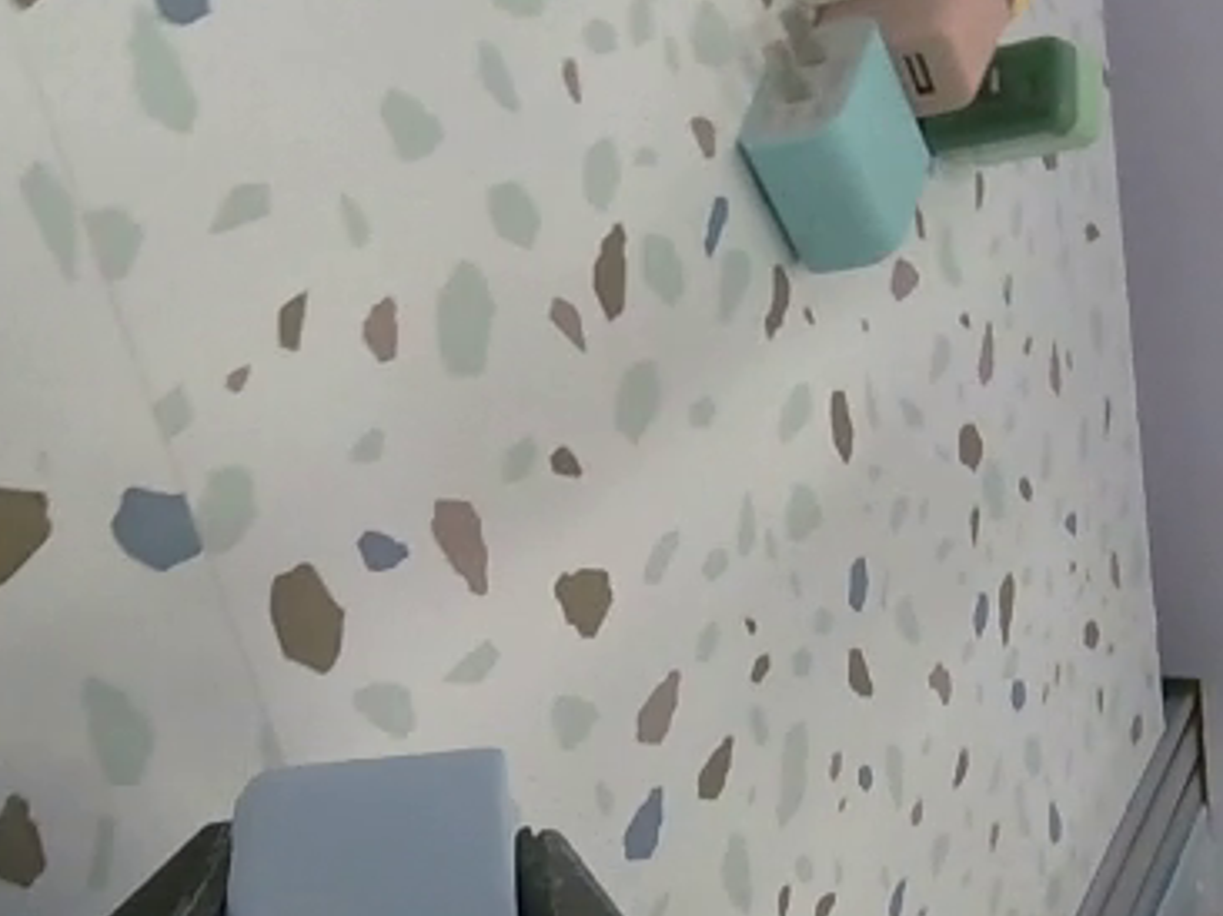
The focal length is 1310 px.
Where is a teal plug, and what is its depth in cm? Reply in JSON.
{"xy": [830, 142], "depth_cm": 29.7}
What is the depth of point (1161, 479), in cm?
62.7
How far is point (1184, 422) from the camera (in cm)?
60.9
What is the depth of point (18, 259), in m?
0.172
